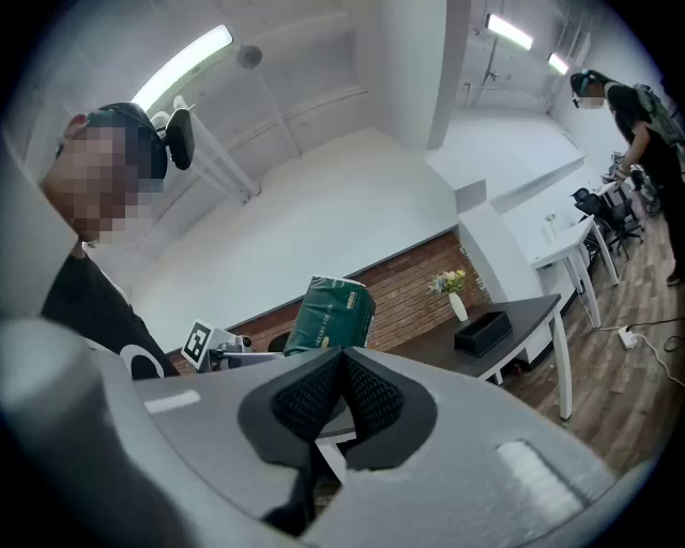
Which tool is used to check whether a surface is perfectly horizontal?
A spirit level
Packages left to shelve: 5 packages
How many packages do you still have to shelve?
5 packages
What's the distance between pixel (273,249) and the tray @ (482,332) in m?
I get 1.51 meters.
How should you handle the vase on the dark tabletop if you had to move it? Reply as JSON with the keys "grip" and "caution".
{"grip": "hold the body gently but securely and keep it upright", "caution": "move slowly so it doesn't tip and the flowers aren't crushed"}
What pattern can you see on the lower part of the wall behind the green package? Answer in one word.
Brick
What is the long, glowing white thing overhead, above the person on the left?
A ceiling light
